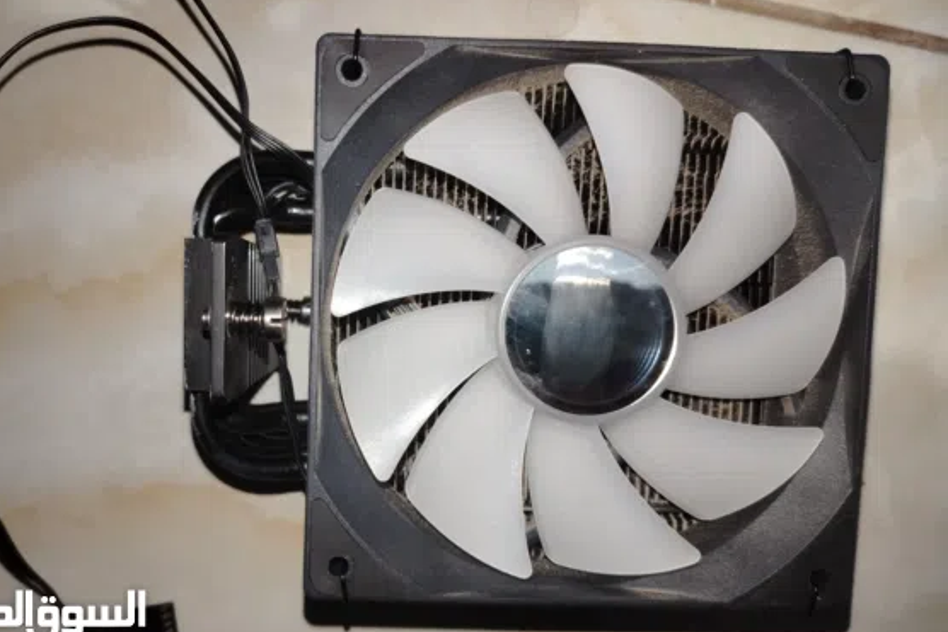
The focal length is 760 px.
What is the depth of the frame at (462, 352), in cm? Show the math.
Edges: (596, 42), (596, 630)
True size ≈ 13.5 cm
Size in pixels = 630 − 42 = 588 px
Depth = focal length × true size / size in pixels = 760 × 13.5 / 588 = 17.4 cm
